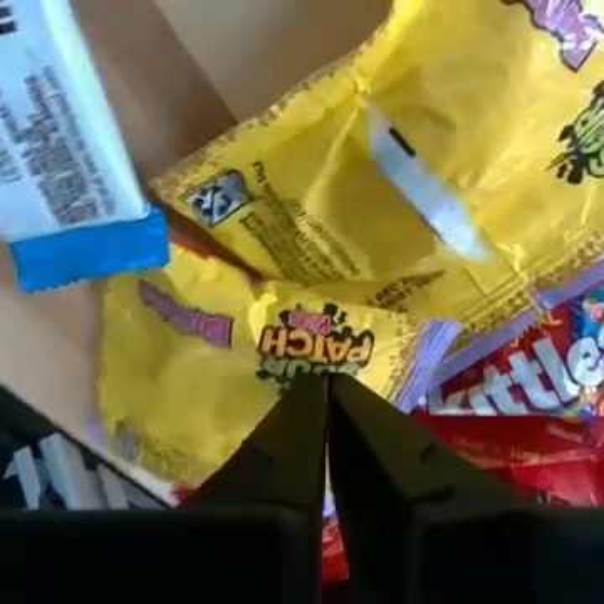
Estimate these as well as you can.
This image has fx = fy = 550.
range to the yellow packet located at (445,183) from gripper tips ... 4.6 centimetres.
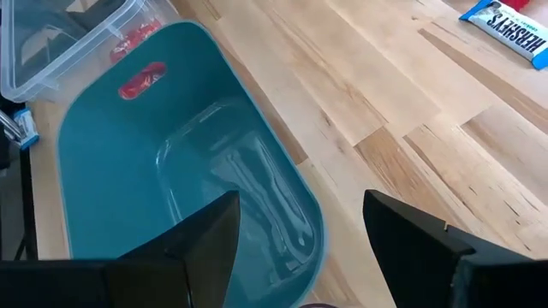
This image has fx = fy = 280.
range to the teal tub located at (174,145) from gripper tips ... 30.3 centimetres.
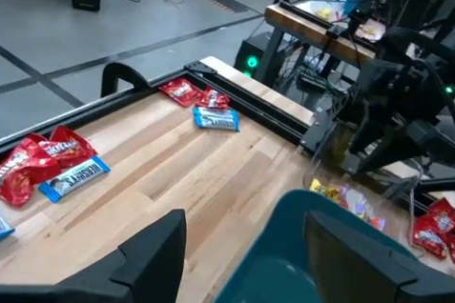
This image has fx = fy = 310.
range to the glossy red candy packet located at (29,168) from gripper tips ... 38.1 centimetres.
